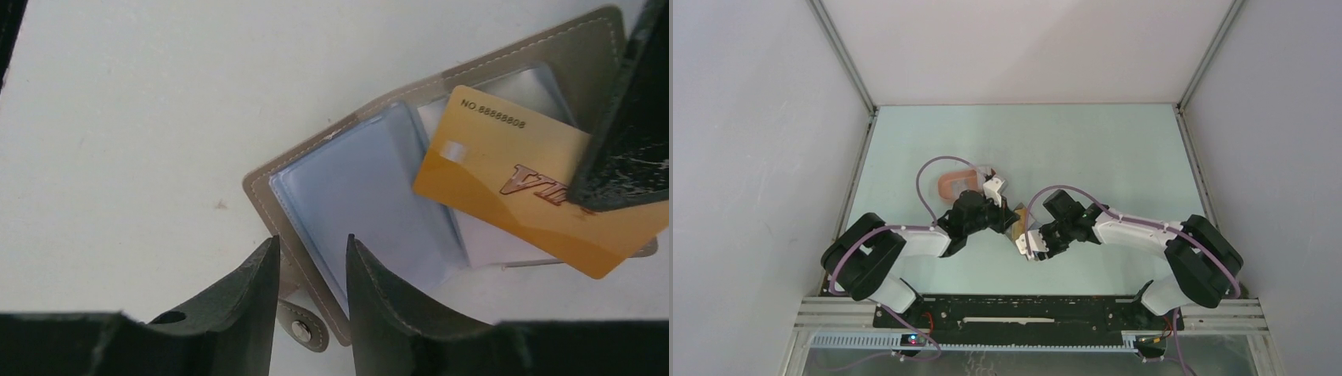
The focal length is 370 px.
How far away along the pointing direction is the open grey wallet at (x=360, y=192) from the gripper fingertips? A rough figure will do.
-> 0.03 meters
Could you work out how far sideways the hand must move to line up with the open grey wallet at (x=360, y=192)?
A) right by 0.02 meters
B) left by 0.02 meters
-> A) right by 0.02 meters
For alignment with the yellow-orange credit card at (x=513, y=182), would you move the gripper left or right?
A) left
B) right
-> B) right
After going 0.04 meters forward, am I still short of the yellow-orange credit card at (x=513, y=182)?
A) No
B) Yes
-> A) No
